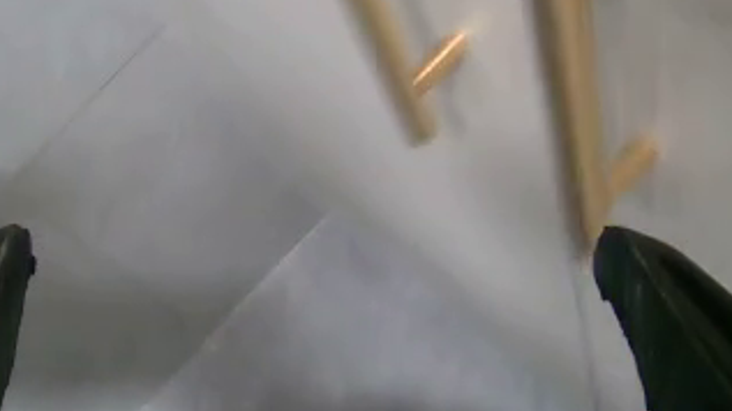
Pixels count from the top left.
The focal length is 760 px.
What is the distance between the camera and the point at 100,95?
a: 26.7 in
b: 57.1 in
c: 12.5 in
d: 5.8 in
a
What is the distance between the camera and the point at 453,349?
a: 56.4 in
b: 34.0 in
b
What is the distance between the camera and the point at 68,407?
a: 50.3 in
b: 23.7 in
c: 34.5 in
c
